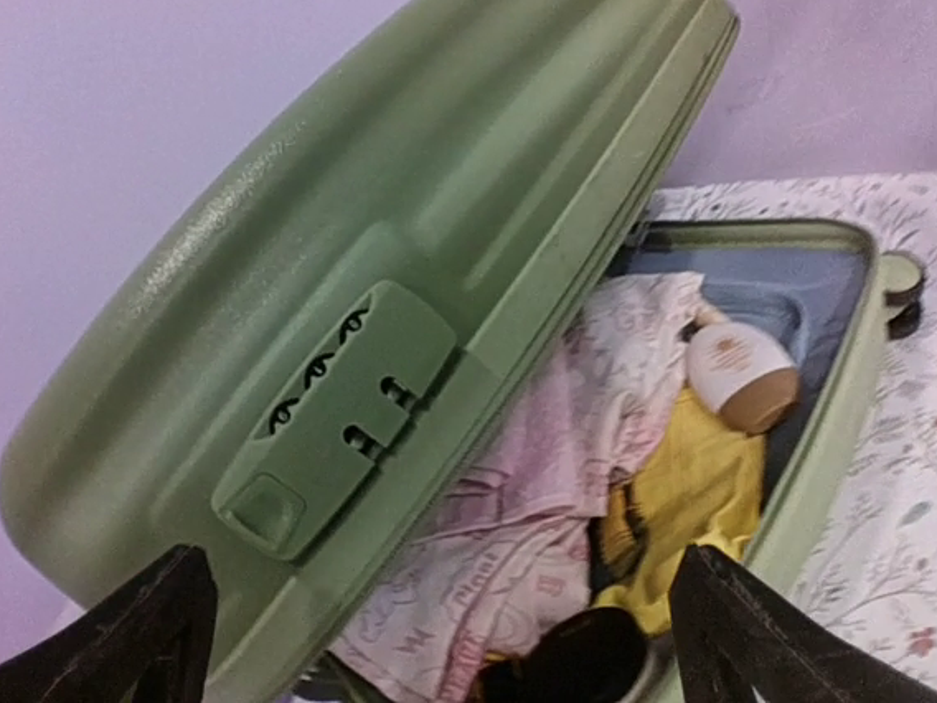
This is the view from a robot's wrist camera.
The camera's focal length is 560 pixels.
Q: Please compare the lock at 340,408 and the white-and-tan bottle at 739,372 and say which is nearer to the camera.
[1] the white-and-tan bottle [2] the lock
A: [2] the lock
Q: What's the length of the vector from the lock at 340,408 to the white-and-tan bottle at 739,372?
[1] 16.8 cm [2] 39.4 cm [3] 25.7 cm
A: [3] 25.7 cm
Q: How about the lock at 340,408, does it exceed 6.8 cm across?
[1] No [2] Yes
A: [1] No
